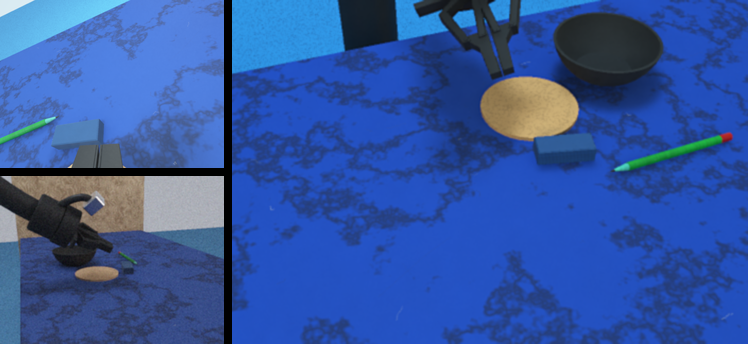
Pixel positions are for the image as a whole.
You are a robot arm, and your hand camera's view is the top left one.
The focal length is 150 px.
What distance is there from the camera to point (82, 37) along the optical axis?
31.5 cm

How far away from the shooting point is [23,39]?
2.444 m

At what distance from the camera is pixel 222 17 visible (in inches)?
8.43

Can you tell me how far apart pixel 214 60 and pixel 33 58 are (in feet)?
1.079

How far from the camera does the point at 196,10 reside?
244 millimetres

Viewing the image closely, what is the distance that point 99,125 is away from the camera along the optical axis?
0.528ft

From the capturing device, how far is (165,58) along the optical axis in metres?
0.203

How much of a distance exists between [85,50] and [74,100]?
10.9 cm

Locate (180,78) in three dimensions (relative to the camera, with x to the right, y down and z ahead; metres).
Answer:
(0.081, -0.007, 0.176)

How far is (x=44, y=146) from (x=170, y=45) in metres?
0.211

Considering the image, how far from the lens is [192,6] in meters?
0.254

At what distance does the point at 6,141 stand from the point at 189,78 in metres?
0.246

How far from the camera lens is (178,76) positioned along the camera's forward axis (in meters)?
0.179

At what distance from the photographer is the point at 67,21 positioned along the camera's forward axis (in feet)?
7.557

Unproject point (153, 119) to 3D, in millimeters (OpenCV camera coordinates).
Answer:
(43, 36, 158)

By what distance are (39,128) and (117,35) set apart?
0.196m

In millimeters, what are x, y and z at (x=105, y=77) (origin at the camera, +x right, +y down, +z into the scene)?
(-9, -10, 220)

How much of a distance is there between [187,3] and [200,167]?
0.857 feet
